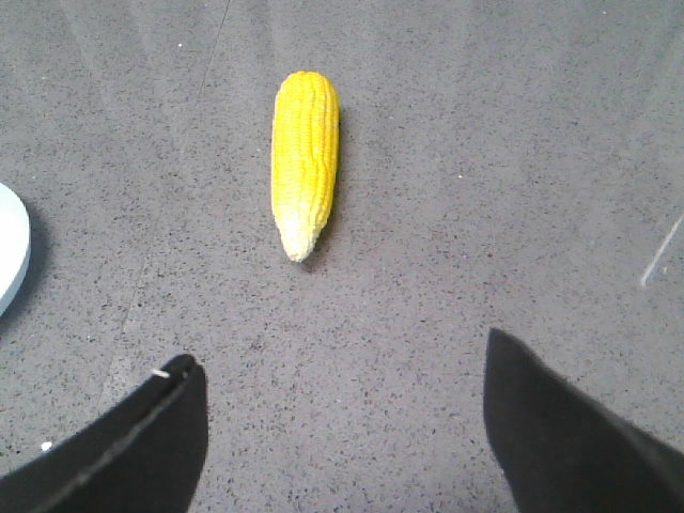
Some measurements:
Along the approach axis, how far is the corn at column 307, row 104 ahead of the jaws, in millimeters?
313mm.
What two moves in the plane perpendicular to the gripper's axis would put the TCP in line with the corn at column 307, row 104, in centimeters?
2.9cm to the left / 3.0cm up.
